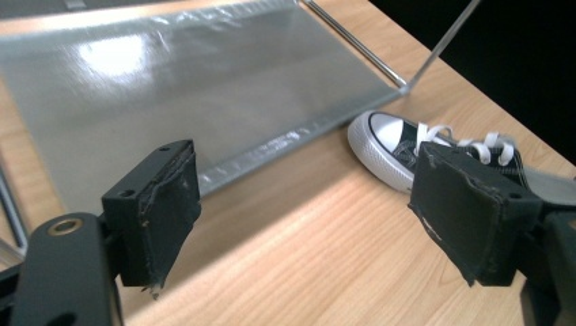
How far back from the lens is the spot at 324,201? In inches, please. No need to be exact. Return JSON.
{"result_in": 12}
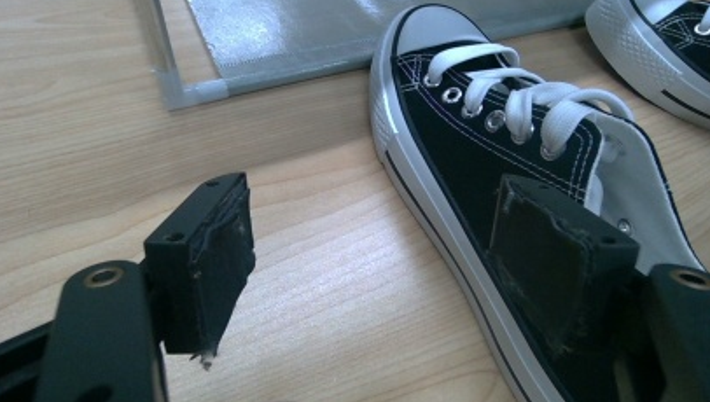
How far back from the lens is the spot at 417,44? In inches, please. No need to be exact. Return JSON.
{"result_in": 9}
